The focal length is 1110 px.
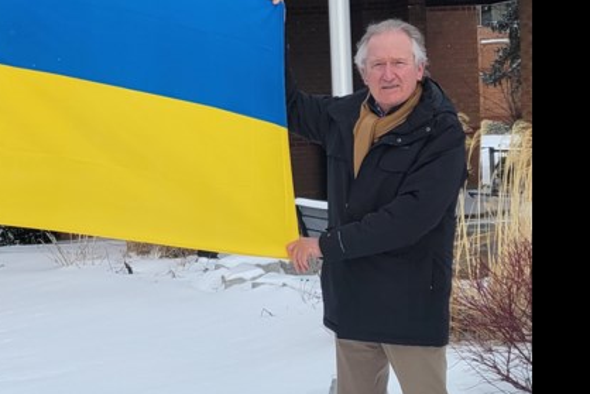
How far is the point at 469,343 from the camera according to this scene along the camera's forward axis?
21.5 ft

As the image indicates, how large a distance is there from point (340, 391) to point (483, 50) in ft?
103

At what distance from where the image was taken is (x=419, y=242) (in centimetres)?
387

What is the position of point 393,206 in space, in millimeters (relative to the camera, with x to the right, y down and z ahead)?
(324, 31, 3790)

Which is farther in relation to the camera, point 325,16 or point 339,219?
point 325,16

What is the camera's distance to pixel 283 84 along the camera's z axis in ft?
15.4

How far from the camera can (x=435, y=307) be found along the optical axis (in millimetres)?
3865

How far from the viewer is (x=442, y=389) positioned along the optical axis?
154 inches

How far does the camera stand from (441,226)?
153 inches

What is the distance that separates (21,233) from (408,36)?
899cm

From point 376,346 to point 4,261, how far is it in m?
7.73

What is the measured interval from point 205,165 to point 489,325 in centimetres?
263

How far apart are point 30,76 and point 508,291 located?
11.1ft

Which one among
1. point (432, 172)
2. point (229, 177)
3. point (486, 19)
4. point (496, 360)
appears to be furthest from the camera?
point (486, 19)

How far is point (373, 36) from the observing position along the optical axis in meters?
3.93

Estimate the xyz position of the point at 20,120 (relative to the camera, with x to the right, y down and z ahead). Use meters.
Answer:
(-0.96, -0.26, 3.80)

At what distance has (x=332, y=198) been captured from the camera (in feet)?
13.7

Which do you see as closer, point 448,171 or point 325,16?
point 448,171

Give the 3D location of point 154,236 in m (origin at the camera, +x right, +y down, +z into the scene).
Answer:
(-0.53, 0.15, 4.22)

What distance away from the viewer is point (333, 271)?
4017mm

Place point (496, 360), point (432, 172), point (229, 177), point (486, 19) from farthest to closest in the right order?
point (486, 19), point (496, 360), point (229, 177), point (432, 172)

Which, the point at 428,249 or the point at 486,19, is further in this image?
the point at 486,19

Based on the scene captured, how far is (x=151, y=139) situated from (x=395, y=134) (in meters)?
0.97
